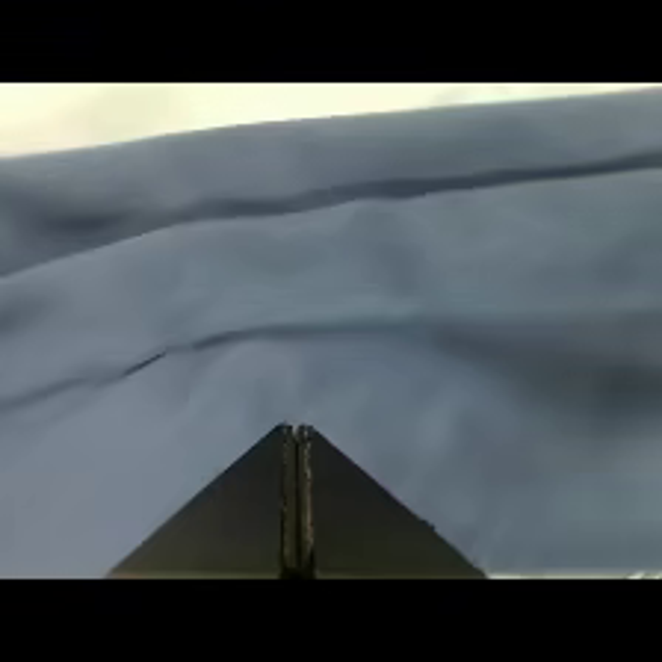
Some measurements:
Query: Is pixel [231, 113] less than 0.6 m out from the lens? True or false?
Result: True.
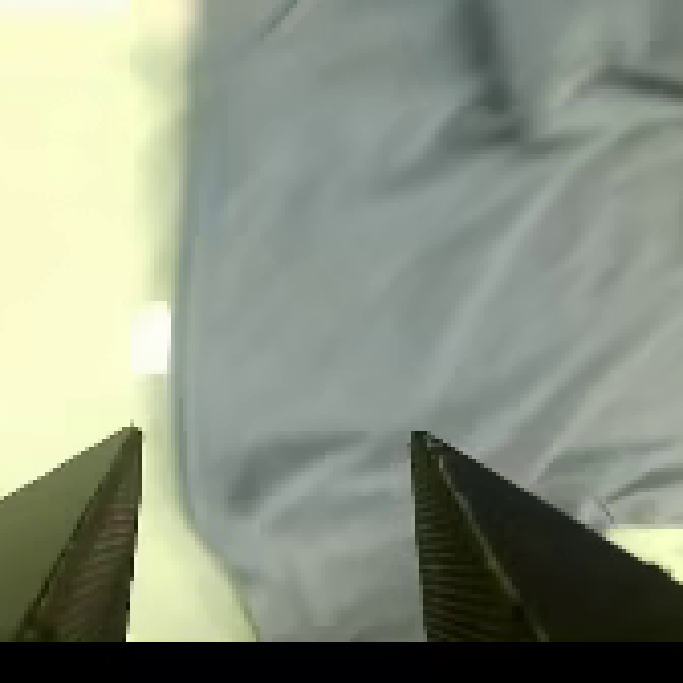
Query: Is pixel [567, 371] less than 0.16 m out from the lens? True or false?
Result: False.
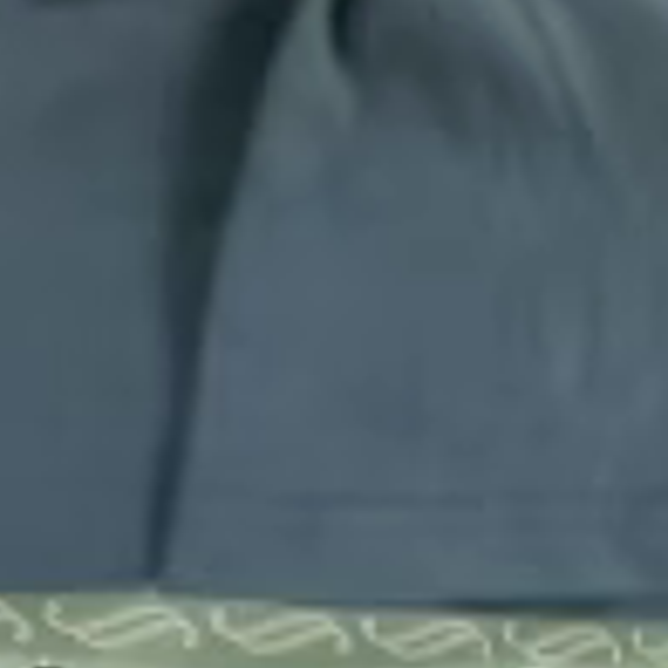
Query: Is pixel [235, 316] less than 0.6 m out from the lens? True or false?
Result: True.
